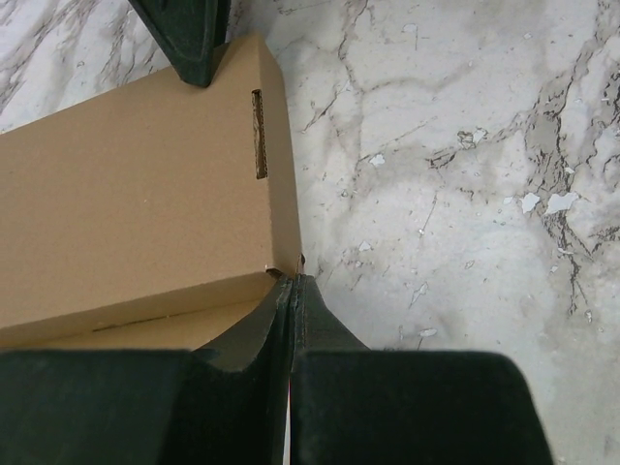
3D dist the spot at (160,173) to the box located at (136,194):
0.015 metres
3D dist the spot at (275,65) to the spot at (383,50):
0.059 metres
3D dist the spot at (205,194) to the spot at (548,71):
0.163 metres
3D dist the spot at (353,317) to the spot at (72,46):
0.329 metres
the spot at (205,194) observed depth:
0.164 metres
closer one (the spot at (383,50), the spot at (353,317)):
the spot at (353,317)
the box located at (136,194) distance to camera:
0.177 metres
